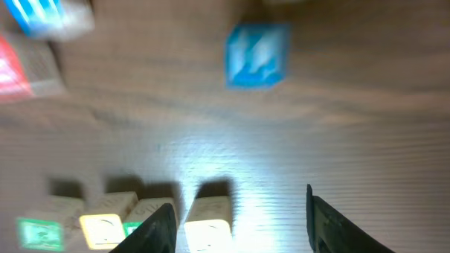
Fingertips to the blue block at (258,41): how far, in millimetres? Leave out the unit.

92

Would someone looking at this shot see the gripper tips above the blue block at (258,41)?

no

